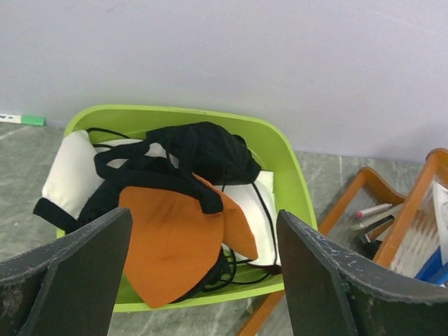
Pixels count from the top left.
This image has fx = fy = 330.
Is the target, the bra, left or right of where the fingers are?
Options: right | left
left
Question for the scene: gripper goes 0.08 metres ahead in its facing direction — is the bra still beyond it?
Options: No | Yes
Yes
